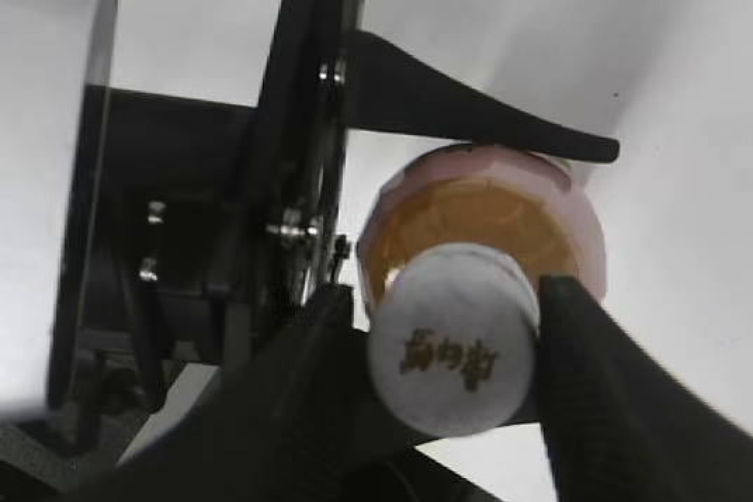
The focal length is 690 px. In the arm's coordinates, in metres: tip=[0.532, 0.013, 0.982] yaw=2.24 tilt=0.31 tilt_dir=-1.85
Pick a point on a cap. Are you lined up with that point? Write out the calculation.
Cap: pixel (453, 356)
Spot straight below the gripper: (446, 332)
Gap right in the image ≈ 0.003 m
Gap up in the image ≈ 0.000 m
Image right, in the arm's axes = (cos(yaw), sin(yaw)) = (cos(2.24), sin(2.24)) = (-0.620, 0.784)
Image up, in the arm's axes = (-sin(yaw), cos(yaw)) = (-0.784, -0.620)
Move = gap right × image right + gap up × image up = 0.003 × (-0.620, 0.784) + 0.000 × (-0.784, -0.620) = (-0.002, 0.002) m
Target = tip + move = (0.532, 0.013) + (-0.002, 0.002) = (0.530, 0.015) m
Length of the move = √((-0.002)² + 0.002²) = 0.003 m
Lined up (within 0.02 m)? 0.003 < 0.02, so yes
